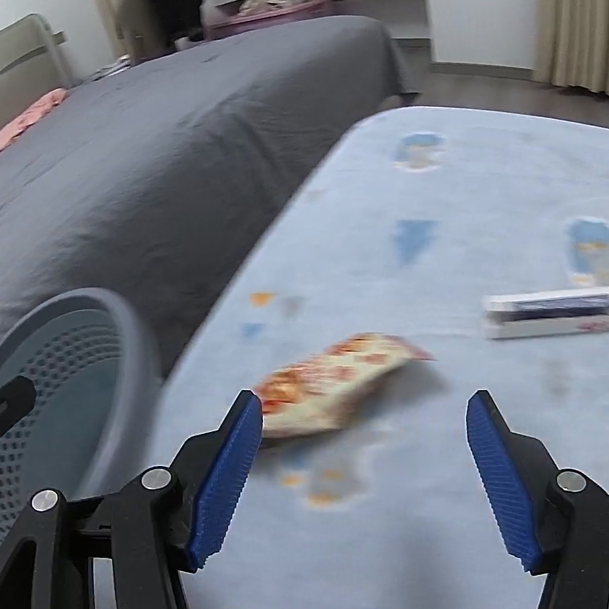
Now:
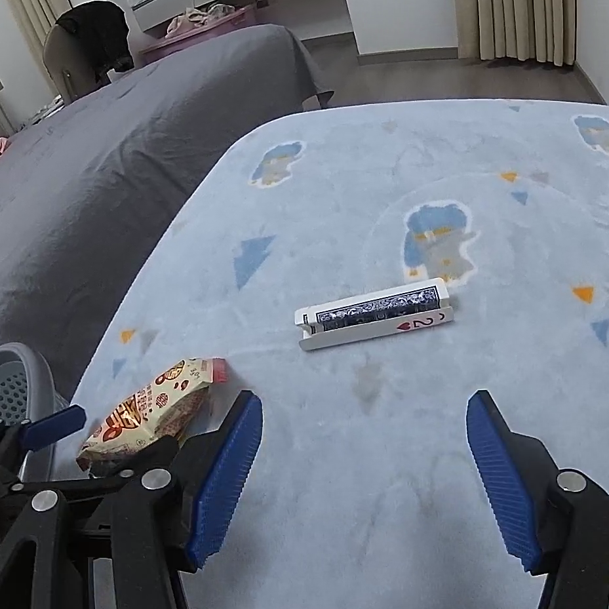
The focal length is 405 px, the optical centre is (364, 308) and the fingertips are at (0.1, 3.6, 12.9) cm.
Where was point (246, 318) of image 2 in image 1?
[421, 299]
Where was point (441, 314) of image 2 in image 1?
out of view
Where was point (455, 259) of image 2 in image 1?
out of view
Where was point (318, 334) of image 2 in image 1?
[507, 324]
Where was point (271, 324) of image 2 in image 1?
[449, 309]
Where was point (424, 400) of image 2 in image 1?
[607, 398]
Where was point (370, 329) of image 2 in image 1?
[556, 325]
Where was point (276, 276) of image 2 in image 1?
[446, 262]
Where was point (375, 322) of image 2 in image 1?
[559, 320]
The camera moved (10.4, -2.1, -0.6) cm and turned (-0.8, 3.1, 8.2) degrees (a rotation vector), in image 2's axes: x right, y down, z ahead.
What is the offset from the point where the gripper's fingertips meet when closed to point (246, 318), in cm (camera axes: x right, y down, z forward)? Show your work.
Match in image 1: (421, 299)
Lens distortion: small
Without the rotation = (421, 299) rotated by (0.8, -3.1, -8.2) degrees = (397, 287)
Parallax in x = 397 - 246 = 151 px
Pixels from centre = 397 - 364 = 33 px
Depth = (focal length * move right - pixels from centre * move ahead) / parallax = (405 * 10.4 - 33 * (-0.6)) / 151 = (4212 - (-19.8)) / 151 = 4231.8 / 151 = 28.0 cm
Right of the camera ~ -8.4 cm
Down from the camera ~ 0.7 cm
Offset = (right, down, depth) - fingertips = (-8.4, 0.7, 28.0) - (0.1, 3.6, 12.9) = (-8.5, -2.9, 15.1) cm
Is that point where the fingertips would close? no
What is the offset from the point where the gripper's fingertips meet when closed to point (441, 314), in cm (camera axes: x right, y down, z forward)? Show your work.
Match in image 1: out of view, so can't triangulate
Depth ~ 23.8 cm
Right of the camera = (x - centre x) * depth / focal length = (441 - 364) * 23.8 / 405 = 4.5 cm
Down from the camera = (y - centre y) * depth / focal length = (314 - 308) * 23.8 / 405 = 0.4 cm
Offset = (right, down, depth) - fingertips = (4.5, 0.4, 23.8) - (0.1, 3.6, 12.9) = (4.4, -3.2, 10.9) cm
Is that point where the fingertips would close? no
